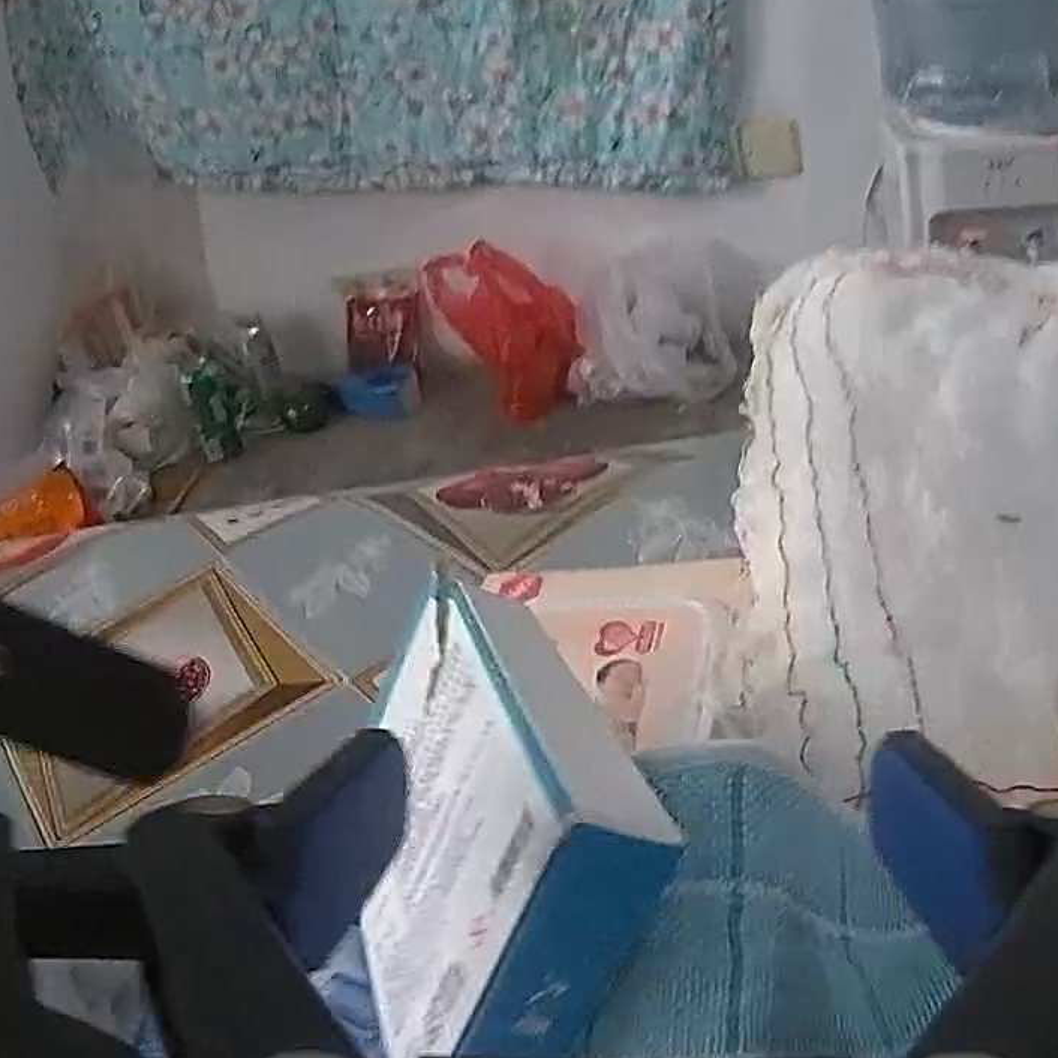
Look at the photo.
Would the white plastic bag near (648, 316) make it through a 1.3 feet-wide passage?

yes

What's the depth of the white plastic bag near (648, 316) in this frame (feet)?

approximately 5.5 feet

